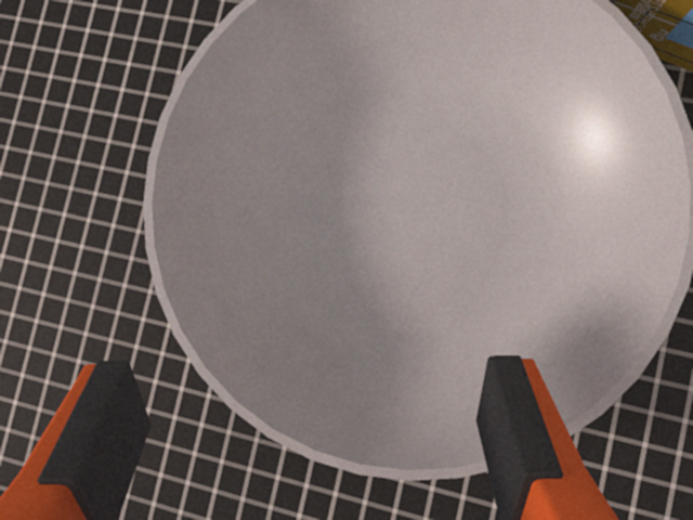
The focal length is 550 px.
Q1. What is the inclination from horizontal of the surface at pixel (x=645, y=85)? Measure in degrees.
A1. 60

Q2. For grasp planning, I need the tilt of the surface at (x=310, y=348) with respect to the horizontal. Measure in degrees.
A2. 37

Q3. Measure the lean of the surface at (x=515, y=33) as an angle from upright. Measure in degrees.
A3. 46

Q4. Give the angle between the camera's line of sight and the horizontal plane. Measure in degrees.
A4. 81

